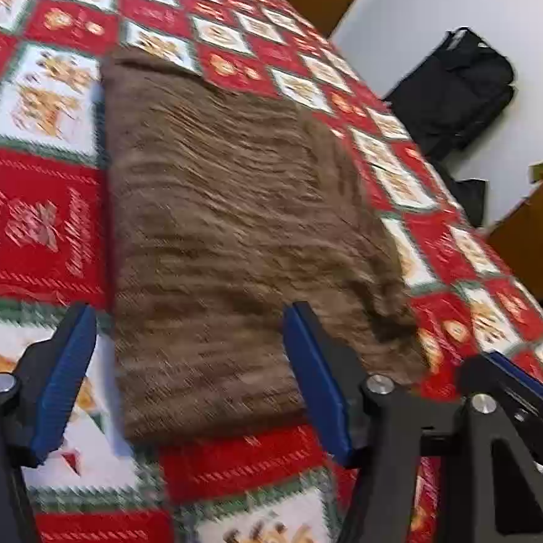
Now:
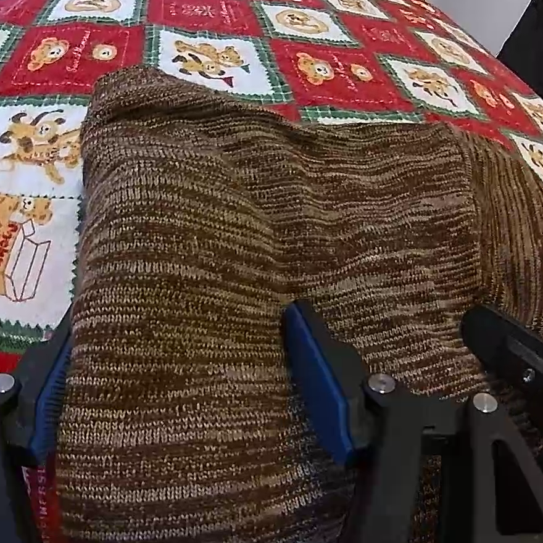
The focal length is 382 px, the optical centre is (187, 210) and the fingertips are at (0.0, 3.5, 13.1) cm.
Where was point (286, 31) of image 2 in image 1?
[207, 39]
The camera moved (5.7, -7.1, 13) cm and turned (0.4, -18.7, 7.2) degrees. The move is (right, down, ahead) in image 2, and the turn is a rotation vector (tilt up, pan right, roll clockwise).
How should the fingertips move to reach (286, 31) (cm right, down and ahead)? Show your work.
Same point in image 1: (207, 39)
Lens distortion: too large to triangulate
Depth ≈ 29.0 cm
Right of the camera ≈ 8.3 cm
Down from the camera ≈ -15.2 cm
Offset = (right, down, depth) − fingertips = (8.3, -15.2, 29.0) − (0.0, 3.5, 13.1) = (8.3, -18.7, 15.9) cm
Is that point where the fingertips would close? no
